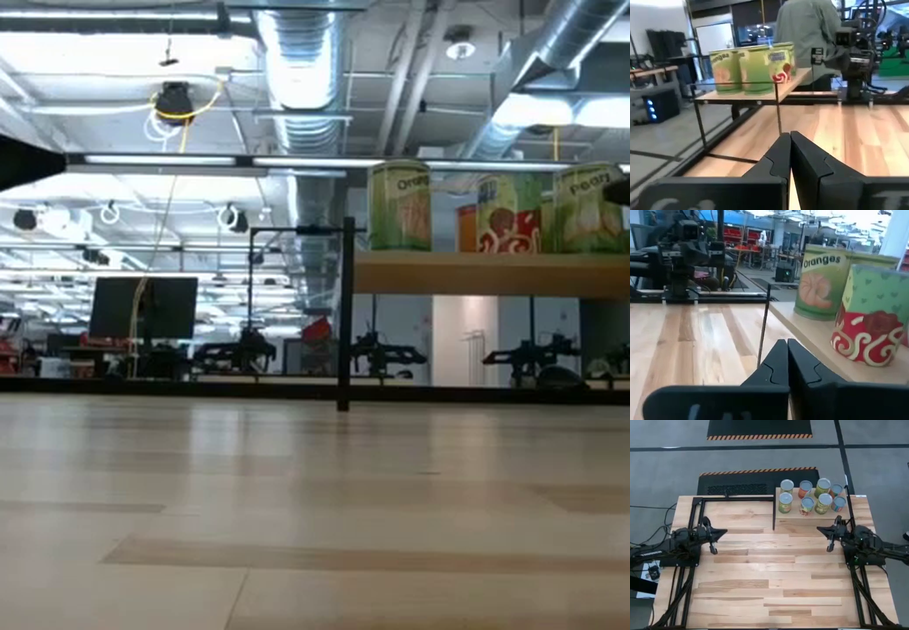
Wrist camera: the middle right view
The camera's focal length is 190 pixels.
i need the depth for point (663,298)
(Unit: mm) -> 658 mm
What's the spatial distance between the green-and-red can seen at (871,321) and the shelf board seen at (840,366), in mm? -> 48 mm
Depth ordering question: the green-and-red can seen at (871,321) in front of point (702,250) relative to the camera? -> yes
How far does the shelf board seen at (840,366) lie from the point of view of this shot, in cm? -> 17.1 cm
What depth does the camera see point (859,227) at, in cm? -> 479.4 cm
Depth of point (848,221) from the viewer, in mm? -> 4857 mm
